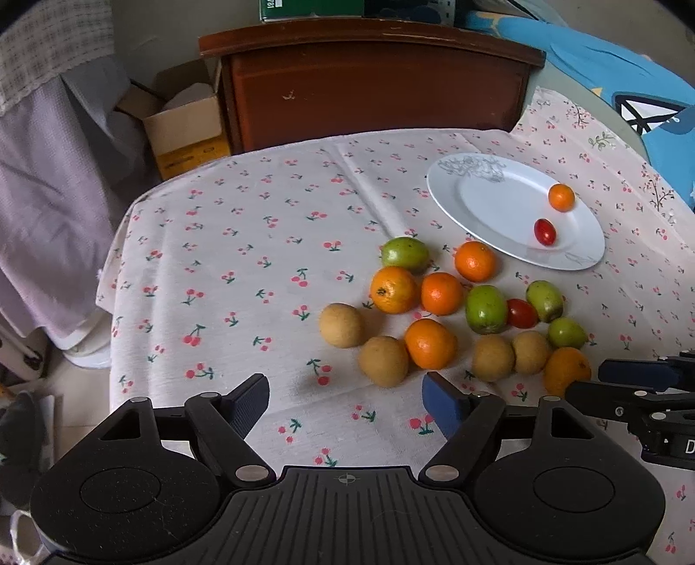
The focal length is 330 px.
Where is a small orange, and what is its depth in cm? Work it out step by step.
Pixel: (394, 293)
Edge pixels: (370, 290), (418, 290)
Apparent size = 418 − 370 = 48 px
Physical size ≈ 3.1 cm
Distance from the camera = focal length × physical size ÷ apparent size = 330 × 3.1 ÷ 48 = 21.3 cm
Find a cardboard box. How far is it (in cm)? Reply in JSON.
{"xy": [186, 136], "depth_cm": 41.6}
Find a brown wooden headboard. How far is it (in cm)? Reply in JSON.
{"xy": [317, 77], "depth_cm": 31.6}
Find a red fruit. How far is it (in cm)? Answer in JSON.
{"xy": [544, 230], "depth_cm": 25.0}
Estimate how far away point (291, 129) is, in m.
0.361
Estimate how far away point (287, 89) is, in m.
0.319
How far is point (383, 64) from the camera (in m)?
0.322
